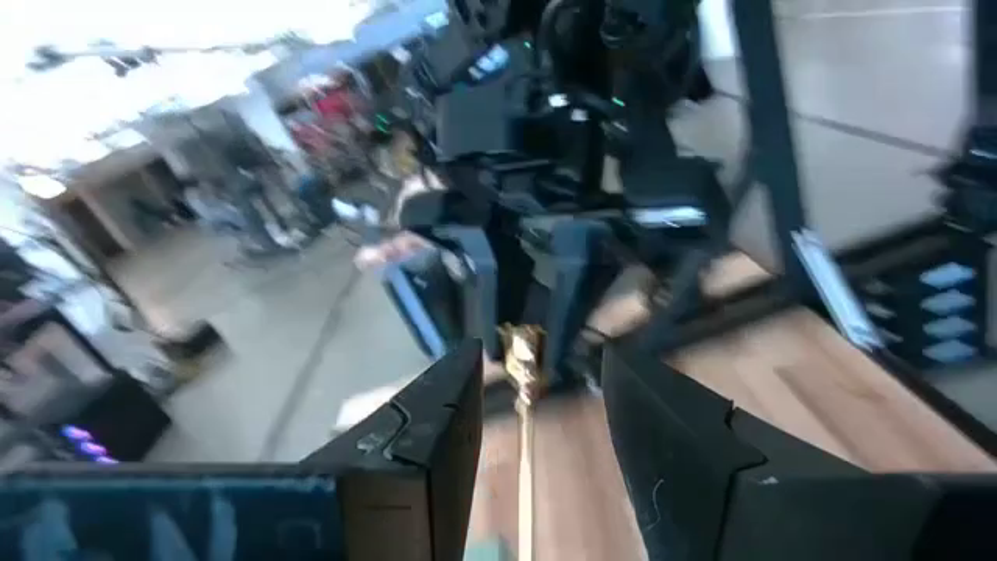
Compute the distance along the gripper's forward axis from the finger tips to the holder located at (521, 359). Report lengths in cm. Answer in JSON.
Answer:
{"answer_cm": 13.3}
